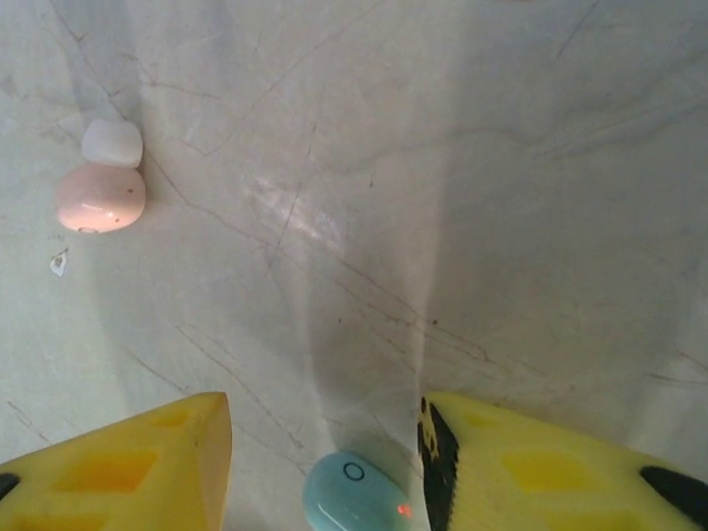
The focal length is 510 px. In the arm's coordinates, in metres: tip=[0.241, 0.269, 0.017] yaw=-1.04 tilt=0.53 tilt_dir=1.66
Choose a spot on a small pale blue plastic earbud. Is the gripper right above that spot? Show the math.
Small pale blue plastic earbud: pixel (350, 499)
Spot straight below the gripper: (346, 395)
Offset right in the image ≈ 0.005 m
Offset up in the image ≈ -0.016 m
Image right, in the arm's axes = (cos(yaw), sin(yaw)) = (cos(-1.04), sin(-1.04)) = (0.506, -0.862)
Image up, in the arm's axes = (-sin(yaw), cos(yaw)) = (0.862, 0.506)
Move = offset right × image right + offset up × image up = 0.005 × (0.506, -0.862) + (-0.016) × (0.862, 0.506) = (-0.011, -0.012) m
New position = tip + move = (0.241, 0.269) + (-0.011, -0.012) = (0.230, 0.257) m
Distance to move = √((-0.011)² + (-0.012)²) = 0.016 m
Lined up (within 0.02 m)? 0.016 < 0.02, so yes
